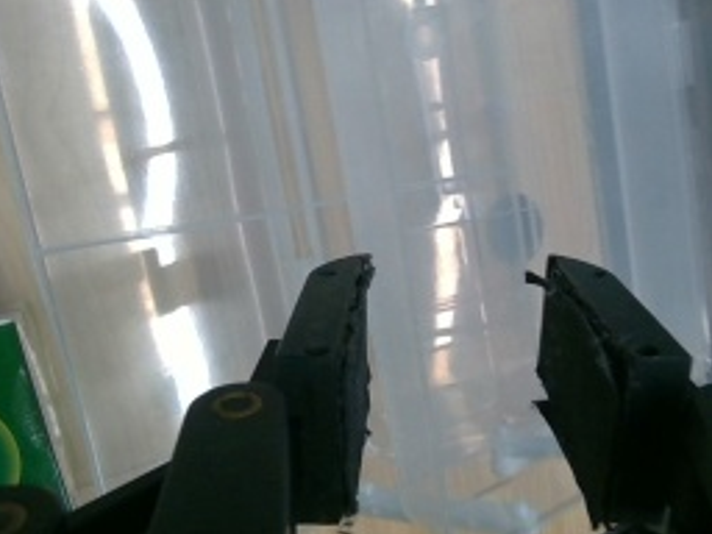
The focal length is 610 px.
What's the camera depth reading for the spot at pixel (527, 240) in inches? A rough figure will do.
16 inches
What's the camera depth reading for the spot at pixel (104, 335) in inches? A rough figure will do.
12 inches
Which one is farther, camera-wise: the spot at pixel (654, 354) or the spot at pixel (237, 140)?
the spot at pixel (237, 140)
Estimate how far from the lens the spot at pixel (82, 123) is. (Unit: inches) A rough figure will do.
11 inches
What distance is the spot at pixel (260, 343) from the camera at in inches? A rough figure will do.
13 inches
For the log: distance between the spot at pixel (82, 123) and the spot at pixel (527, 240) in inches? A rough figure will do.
11 inches
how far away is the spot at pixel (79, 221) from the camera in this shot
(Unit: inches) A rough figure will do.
11 inches
